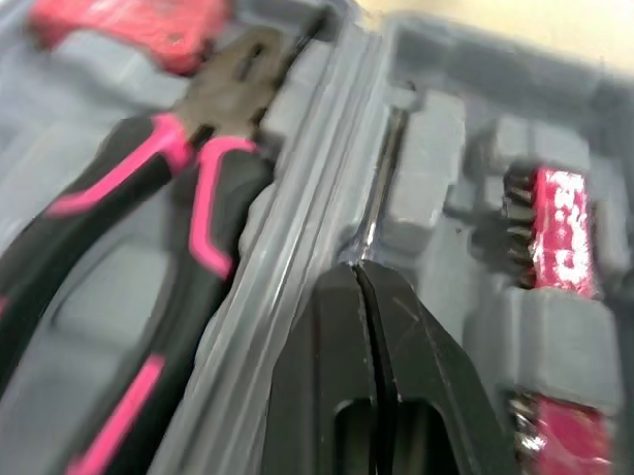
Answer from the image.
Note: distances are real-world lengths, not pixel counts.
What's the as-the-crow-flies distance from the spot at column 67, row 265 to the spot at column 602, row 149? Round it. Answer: 18 centimeters.
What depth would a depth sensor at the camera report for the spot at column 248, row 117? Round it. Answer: 12 centimeters.
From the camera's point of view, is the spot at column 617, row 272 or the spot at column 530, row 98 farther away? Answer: The spot at column 530, row 98.
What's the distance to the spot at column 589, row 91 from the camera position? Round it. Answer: 16 centimeters.
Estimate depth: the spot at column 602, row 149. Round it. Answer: 15 centimeters.
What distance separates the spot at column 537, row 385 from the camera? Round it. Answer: 10 centimeters.
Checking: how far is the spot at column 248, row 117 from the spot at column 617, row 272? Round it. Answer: 12 centimeters.
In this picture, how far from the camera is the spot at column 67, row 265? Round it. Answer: 10 centimeters.
